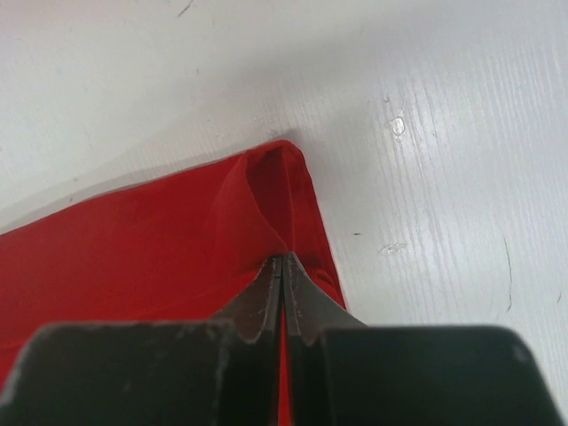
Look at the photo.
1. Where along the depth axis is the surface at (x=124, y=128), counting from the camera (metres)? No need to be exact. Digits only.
0.24
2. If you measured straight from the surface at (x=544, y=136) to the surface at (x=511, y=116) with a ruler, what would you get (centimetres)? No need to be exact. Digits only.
2
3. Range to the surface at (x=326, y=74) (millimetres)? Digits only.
202
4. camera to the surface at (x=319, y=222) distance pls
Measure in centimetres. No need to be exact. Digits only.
22
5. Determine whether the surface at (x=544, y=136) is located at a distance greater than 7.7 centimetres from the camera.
Yes
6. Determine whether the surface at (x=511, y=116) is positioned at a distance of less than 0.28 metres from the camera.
Yes
